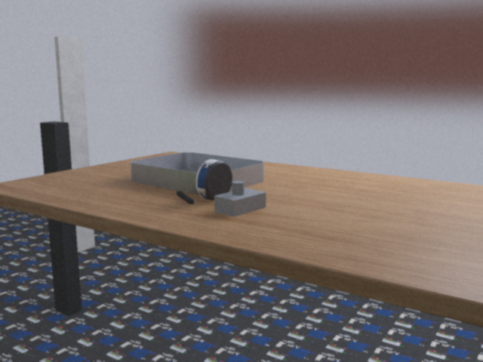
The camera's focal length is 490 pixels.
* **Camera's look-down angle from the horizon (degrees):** 12 degrees
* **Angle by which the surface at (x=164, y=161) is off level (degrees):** 90 degrees
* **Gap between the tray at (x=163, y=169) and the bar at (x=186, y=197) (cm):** 2.3 cm
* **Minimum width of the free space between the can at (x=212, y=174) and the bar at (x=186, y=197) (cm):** 1.8 cm
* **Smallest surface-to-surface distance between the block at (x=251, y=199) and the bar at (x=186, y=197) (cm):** 7.3 cm
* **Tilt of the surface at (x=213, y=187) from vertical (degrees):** 0 degrees
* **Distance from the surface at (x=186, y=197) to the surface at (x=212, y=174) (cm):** 7.6 cm
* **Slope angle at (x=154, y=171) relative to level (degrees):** 90 degrees
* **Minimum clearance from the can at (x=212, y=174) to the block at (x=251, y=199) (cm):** 5.1 cm
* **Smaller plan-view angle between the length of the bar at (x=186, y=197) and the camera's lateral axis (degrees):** 66 degrees
